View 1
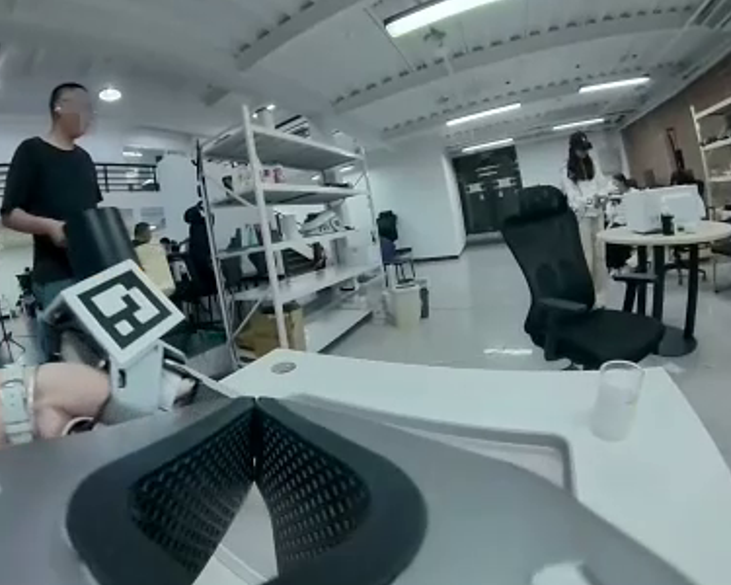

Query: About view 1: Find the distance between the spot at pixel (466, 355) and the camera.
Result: 183 centimetres
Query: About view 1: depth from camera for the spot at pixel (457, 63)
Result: 241 centimetres
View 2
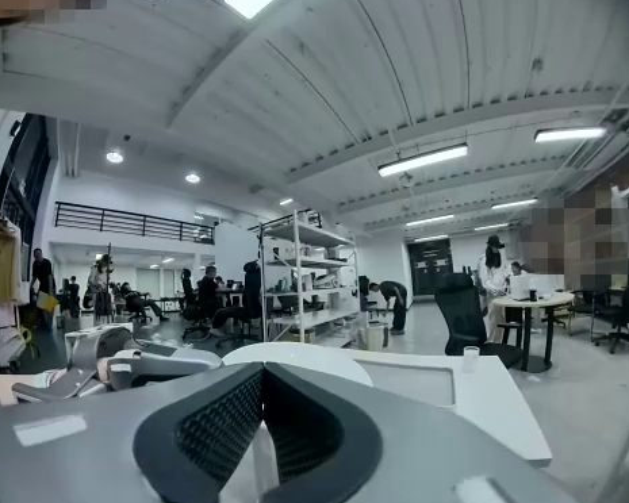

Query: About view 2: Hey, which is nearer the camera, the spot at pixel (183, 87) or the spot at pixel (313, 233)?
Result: the spot at pixel (183, 87)
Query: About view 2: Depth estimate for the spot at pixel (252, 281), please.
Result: 214 centimetres
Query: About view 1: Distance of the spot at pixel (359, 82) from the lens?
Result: 266 centimetres
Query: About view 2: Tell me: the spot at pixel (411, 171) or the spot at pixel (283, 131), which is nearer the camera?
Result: the spot at pixel (283, 131)
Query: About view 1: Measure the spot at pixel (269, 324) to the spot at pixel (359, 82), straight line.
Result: 263 centimetres
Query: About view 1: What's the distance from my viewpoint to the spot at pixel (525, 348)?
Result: 183 centimetres
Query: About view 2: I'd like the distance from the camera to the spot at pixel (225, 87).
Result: 119 centimetres
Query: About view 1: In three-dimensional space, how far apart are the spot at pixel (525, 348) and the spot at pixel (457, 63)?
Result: 248 centimetres
